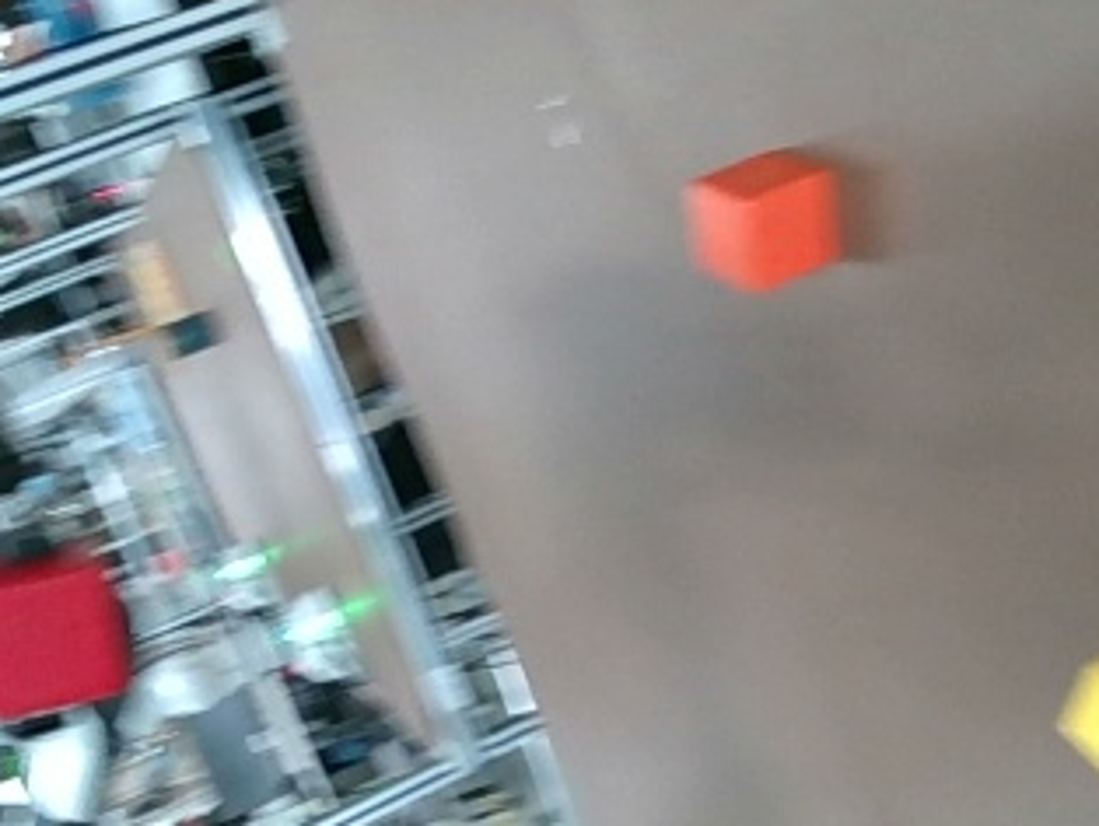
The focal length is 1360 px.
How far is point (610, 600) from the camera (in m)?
1.241
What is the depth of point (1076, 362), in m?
0.562
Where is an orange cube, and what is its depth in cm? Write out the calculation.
Pixel: (764, 215)
Opposite edges: (696, 234), (837, 208)
Apparent span = √((837 - 696)² + (234 - 208)²) = 143 px
Physical span ≈ 7.0 cm
Depth = focal length × physical span / apparent span = 1360 × 7.0 / 143 = 66.6 cm
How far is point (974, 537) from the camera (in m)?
0.680
